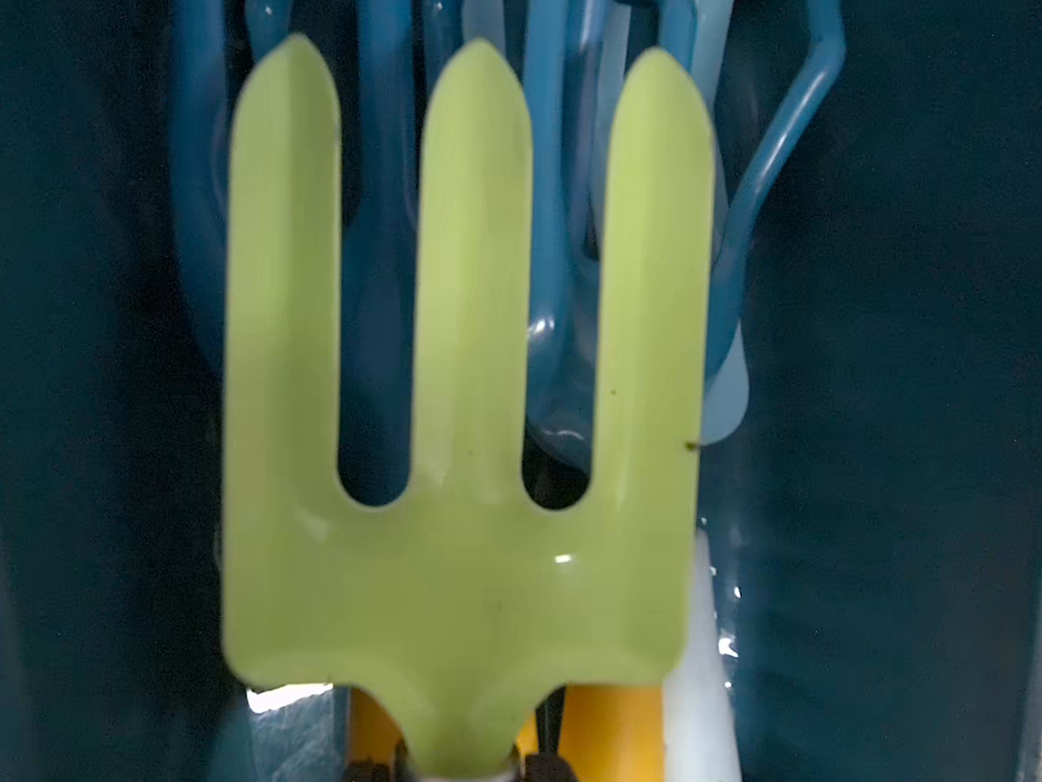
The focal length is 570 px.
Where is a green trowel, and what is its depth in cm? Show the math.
Pixel: (455, 600)
Edges: (447, 776), (477, 43)
Size in the image = √((477 − 447)² + (776 − 43)²) = 734 px
Physical size ≈ 9.7 cm
Depth = focal length × physical size ÷ size in the image = 570 × 9.7 ÷ 734 = 7.5 cm
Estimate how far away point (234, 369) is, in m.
0.078
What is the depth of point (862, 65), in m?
0.113
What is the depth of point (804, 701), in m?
0.146
